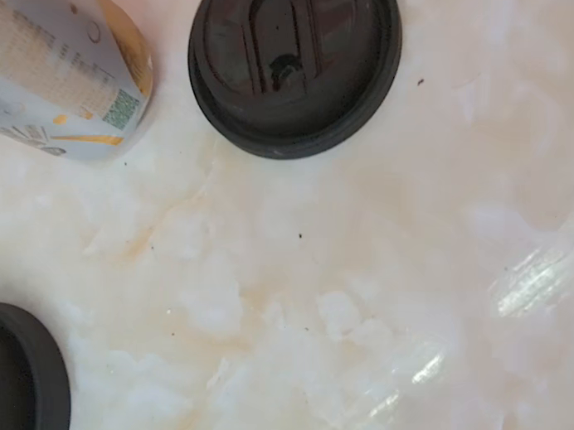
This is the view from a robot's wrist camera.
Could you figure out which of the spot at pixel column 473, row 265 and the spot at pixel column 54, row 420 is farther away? The spot at pixel column 54, row 420
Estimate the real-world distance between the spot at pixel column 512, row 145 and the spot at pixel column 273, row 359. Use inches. 4.5 inches
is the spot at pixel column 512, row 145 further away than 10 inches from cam No
